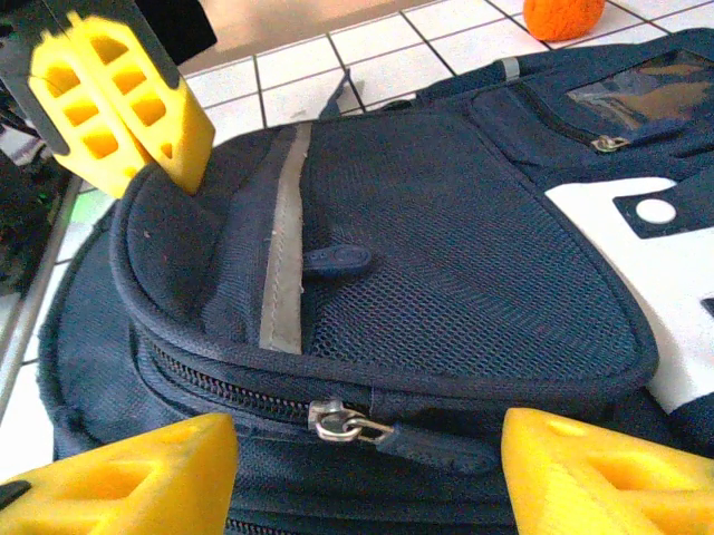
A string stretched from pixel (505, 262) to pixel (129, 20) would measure 15.9cm.
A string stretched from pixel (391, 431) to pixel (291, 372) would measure 2.7cm.
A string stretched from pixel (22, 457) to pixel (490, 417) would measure 28.8cm.
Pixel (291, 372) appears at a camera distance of 9.8cm.
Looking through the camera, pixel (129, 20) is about 15.0cm away.
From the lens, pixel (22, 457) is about 26.0cm away.
